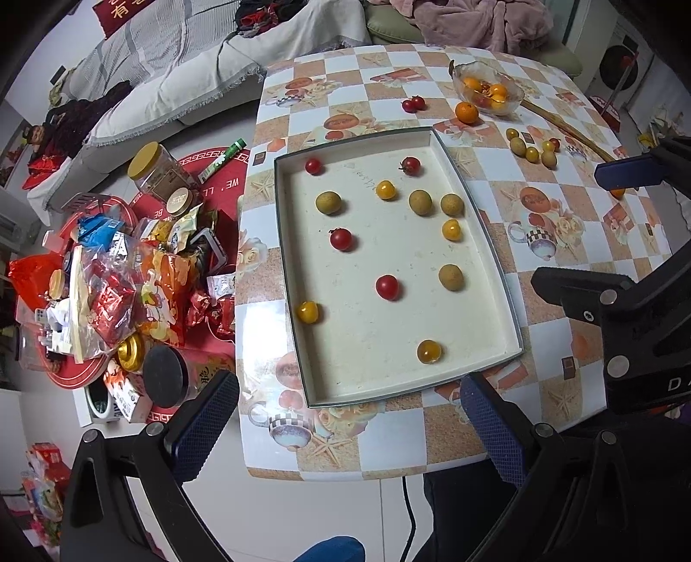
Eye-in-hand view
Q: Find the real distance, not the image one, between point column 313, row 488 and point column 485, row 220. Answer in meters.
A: 0.93 m
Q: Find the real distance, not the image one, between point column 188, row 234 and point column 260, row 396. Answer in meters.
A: 0.36 m
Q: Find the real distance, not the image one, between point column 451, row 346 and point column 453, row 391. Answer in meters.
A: 0.05 m
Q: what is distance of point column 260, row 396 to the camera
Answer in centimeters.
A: 26 cm
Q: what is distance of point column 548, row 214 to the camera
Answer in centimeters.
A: 27 cm
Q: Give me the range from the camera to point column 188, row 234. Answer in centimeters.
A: 44 cm
